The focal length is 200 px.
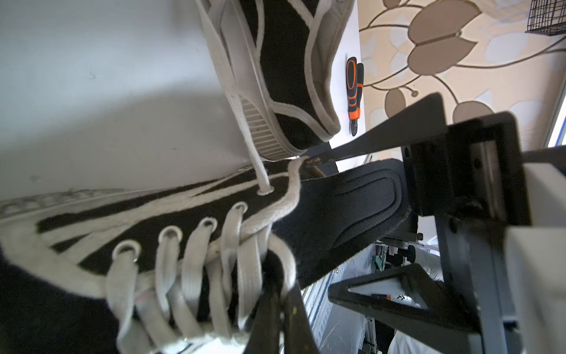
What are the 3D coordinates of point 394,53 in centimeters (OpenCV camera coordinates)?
(30.8, -31.8, 54.2)

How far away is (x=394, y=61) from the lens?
55.1 centimetres

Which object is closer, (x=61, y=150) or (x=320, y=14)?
(x=61, y=150)

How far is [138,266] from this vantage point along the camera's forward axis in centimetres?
8.1

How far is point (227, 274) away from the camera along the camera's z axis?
0.278 ft

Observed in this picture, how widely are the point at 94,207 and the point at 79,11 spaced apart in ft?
0.291

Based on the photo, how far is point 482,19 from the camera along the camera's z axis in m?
0.436

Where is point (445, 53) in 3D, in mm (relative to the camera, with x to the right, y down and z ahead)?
(407, -289, 492)

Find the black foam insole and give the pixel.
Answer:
(336, 214)

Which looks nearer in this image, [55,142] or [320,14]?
[55,142]

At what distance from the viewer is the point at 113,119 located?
10.8cm

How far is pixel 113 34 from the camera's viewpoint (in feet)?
0.344

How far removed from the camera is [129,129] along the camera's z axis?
4.48 inches

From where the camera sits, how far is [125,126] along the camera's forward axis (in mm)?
112

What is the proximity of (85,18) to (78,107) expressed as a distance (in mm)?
41

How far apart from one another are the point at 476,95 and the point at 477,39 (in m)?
0.120

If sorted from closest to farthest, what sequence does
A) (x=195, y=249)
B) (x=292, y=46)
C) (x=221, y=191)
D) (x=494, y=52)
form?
(x=195, y=249) → (x=221, y=191) → (x=292, y=46) → (x=494, y=52)

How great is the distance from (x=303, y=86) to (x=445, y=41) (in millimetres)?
571
